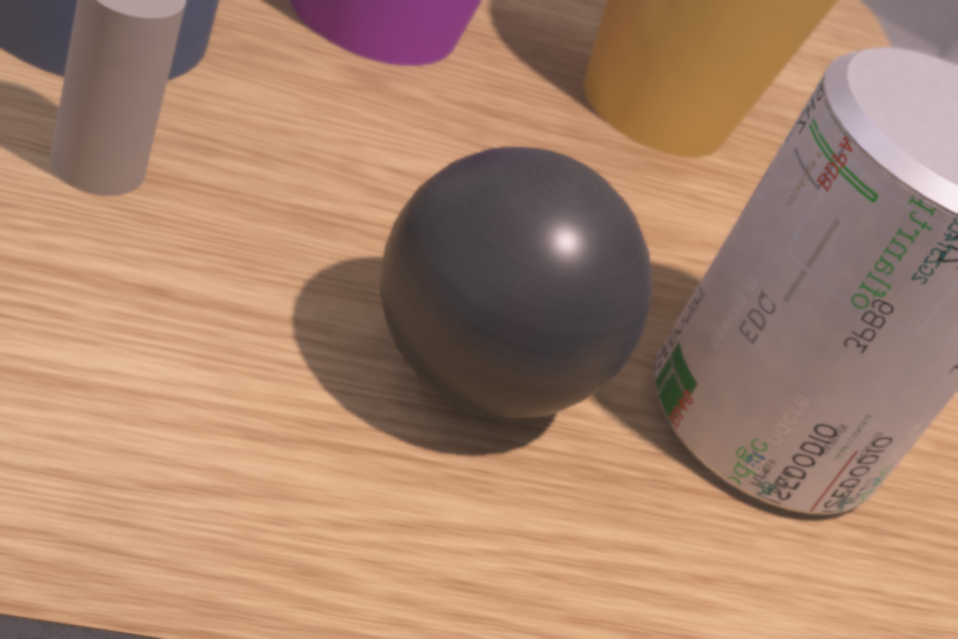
[request] How far away does the spot at (834,536) sit from the point where this was shot?
[reply] Approx. 38.1cm
[request] How far away does the ball located at (516,282) sit from the point where this was shot?
[reply] Approx. 32.2cm
[request] How far away does the spot at (413,317) sit from the point where this was shot?
[reply] Approx. 33.5cm
[request] How far away does the spot at (89,134) sit from the point where this was shot?
[reply] Approx. 36.7cm
[request] How far away does the spot at (833,250) sit from the point where this was shot?
[reply] Approx. 33.2cm
[request] How far away does the can located at (830,296) sit from the point where this was shot?
[reply] Approx. 33.6cm
